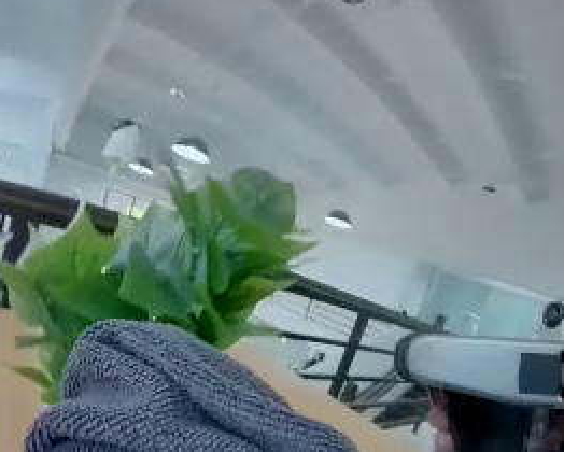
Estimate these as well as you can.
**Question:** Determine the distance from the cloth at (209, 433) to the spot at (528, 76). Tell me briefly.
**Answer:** Straight line: 390.5 centimetres.

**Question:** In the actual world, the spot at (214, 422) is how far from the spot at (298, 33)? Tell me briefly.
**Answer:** Roughly 400.8 centimetres in a straight line.

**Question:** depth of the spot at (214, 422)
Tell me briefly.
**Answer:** Maybe 7.4 centimetres.

